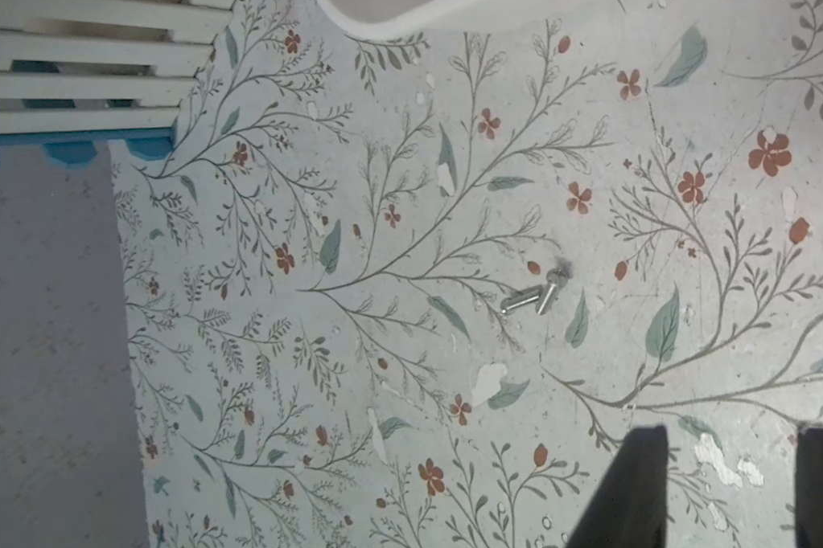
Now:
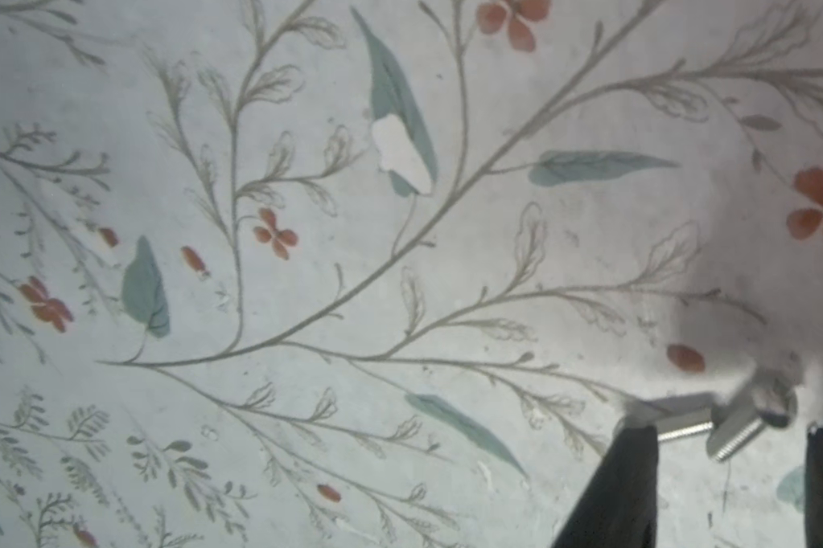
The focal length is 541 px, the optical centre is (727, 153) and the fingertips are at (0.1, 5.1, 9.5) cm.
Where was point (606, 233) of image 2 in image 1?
[510, 210]
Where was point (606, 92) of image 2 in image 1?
[514, 154]
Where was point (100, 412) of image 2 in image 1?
[287, 322]
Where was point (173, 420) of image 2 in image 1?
[321, 324]
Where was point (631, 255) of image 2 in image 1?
[517, 220]
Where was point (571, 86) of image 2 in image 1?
[504, 151]
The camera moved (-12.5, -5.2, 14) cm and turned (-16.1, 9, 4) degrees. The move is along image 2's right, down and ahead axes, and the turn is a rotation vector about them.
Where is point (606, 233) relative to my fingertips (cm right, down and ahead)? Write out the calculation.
Match in image 1: (510, 210)
Lens distortion: small
Without the rotation = (510, 210) rotated by (16.1, -9, -4) degrees = (401, 75)
Shift in x = 401 − 606 = -205 px
Pixels from centre = 401 − 727 = -326 px
Depth = (focal length × move right − pixels from centre × move ahead) ÷ shift = (541 × (-12.5) − (-326) × 14) ÷ (-205) = (-6762.5 − (-4564)) ÷ (-205) = -2198.5 ÷ (-205) = 10.7 cm
Right of the camera = (x − centre x) × depth ÷ focal length = (606 − 727) × 10.7 ÷ 541 = -2.4 cm
Down from the camera = (y − centre y) × depth ÷ focal length = (233 − 153) × 10.7 ÷ 541 = 1.6 cm
Offset = (right, down, depth) − fingertips = (-2.4, 1.6, 10.7) − (0.1, 5.1, 9.5) = (-2.5, -3.5, 1.2) cm
Would closing now pinch that exact spot? no
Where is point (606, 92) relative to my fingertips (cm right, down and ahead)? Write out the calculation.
Match in image 1: (514, 154)
Lens distortion: small
Without the rotation = (514, 154) rotated by (16.1, -9, -4) degrees = (392, 12)
Shift in x = 392 − 606 = -214 px
Pixels from centre = 392 − 727 = -335 px
Depth = (focal length × move right − pixels from centre × move ahead) ÷ shift = (541 × (-12.5) − (-335) × 14) ÷ (-214) = (-6762.5 − (-4690)) ÷ (-214) = -2072.5 ÷ (-214) = 9.7 cm
Right of the camera = (x − centre x) × depth ÷ focal length = (606 − 727) × 9.7 ÷ 541 = -2.2 cm
Down from the camera = (y − centre y) × depth ÷ focal length = (92 − 153) × 9.7 ÷ 541 = -1.1 cm
Offset = (right, down, depth) − fingertips = (-2.2, -1.1, 9.7) − (0.1, 5.1, 9.5) = (-2.3, -6.2, 0.2) cm
Would closing now pinch that exact spot? no
